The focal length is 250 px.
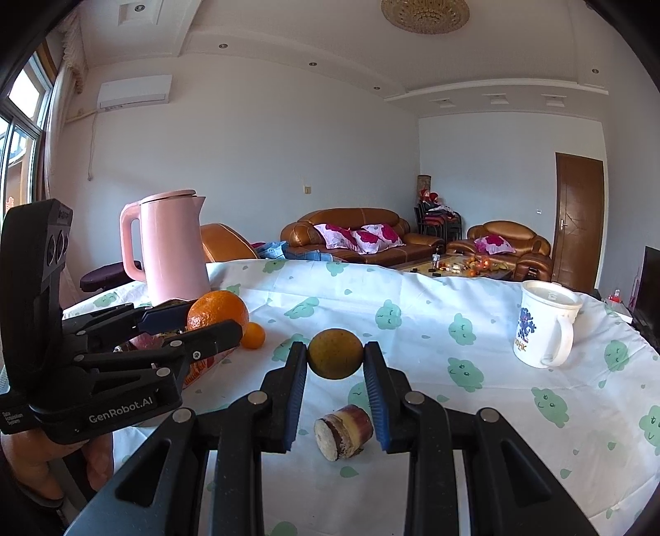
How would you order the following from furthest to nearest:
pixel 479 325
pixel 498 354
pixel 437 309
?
pixel 437 309 > pixel 479 325 > pixel 498 354

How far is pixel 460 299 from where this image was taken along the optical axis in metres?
0.38

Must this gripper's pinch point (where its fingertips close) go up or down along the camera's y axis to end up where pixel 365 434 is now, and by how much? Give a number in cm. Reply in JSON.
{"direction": "down", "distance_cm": 7.5}

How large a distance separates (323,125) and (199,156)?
168.3cm

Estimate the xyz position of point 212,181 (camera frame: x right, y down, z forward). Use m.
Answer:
(-1.238, -1.052, 2.240)

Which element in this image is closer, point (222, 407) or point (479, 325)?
point (222, 407)

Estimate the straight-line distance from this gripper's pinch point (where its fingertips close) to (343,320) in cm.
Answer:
26.7

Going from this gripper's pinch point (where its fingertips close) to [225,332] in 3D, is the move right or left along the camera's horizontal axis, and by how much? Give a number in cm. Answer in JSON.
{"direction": "left", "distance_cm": 6.7}

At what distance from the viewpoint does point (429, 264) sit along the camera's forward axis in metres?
2.08

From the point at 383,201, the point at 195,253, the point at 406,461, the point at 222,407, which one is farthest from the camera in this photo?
the point at 383,201

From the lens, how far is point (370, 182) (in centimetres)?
358.9

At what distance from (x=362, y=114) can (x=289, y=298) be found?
3.85m

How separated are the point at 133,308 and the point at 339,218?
119.20 inches

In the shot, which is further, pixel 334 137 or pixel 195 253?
pixel 334 137

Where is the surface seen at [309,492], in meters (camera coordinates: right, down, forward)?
(-0.017, 0.147, 0.134)

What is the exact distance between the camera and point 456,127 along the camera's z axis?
352.6 cm

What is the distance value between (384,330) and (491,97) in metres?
4.28

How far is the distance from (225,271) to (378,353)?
0.51 m

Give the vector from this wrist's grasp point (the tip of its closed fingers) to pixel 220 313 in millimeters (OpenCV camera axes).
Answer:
(-76, -17, 27)

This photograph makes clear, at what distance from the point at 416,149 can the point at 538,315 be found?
15.989 ft

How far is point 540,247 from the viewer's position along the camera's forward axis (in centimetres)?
261.8

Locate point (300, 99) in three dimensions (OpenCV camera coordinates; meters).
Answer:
(-0.419, -2.345, 2.568)

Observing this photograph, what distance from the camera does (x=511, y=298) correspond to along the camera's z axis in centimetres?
35.1

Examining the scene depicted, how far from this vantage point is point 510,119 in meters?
2.73

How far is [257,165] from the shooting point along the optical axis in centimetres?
250.4

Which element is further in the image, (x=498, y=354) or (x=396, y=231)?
(x=396, y=231)

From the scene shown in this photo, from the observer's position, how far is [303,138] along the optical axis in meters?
2.77
